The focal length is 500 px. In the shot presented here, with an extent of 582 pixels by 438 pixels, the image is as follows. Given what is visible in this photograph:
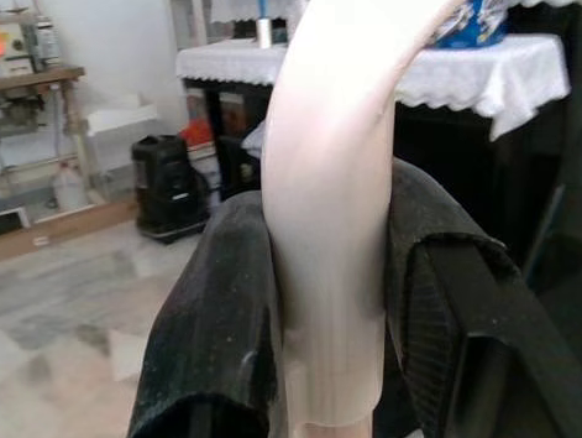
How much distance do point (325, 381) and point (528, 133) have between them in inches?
41.48

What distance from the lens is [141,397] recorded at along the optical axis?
0.213 ft

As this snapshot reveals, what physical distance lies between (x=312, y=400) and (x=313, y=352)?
13 millimetres

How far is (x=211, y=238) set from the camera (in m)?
0.076

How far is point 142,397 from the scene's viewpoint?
6.5 cm

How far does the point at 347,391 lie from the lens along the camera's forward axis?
96 millimetres

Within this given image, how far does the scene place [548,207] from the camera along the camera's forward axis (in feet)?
2.828

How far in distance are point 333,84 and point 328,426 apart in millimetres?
67

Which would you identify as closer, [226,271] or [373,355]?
[226,271]

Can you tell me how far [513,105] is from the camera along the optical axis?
92.8 cm

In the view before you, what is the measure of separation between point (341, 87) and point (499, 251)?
0.031 metres

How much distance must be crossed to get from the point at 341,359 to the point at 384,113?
0.046m

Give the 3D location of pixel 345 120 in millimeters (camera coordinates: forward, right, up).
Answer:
(66, 7, 13)

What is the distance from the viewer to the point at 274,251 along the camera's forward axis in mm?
77

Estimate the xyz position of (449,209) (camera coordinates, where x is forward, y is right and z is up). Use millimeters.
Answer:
(75, 24, 1)

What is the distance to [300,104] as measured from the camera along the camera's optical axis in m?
0.068

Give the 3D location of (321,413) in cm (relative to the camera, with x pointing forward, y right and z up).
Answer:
(9.7, 0.6, -3.7)

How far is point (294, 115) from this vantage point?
0.069 metres

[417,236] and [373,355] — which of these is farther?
[373,355]
